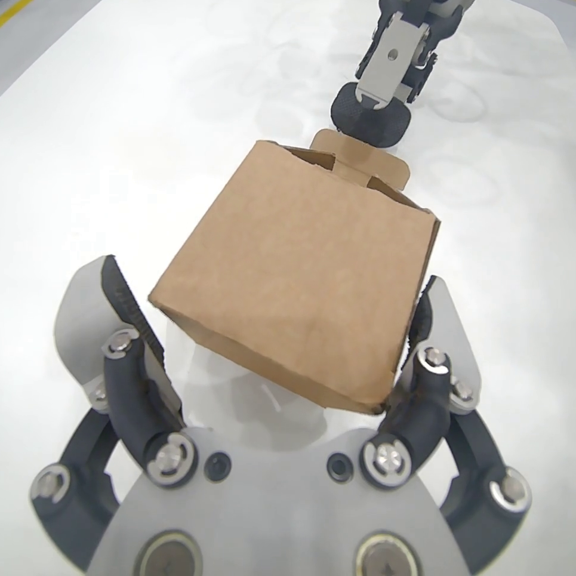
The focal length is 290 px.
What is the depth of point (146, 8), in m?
0.299
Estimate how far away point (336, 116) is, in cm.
23.1
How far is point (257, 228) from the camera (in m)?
0.103
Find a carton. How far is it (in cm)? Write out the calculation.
Pixel: (300, 280)
Edges: (211, 207), (413, 309)
Size in the image = sqrt((413 - 211)**2 + (309 - 207)**2) = 226 px
Physical size ~ 8.1 cm
Distance = focal length * physical size / size in the image = 290 * 8.1 / 226 = 10.4 cm
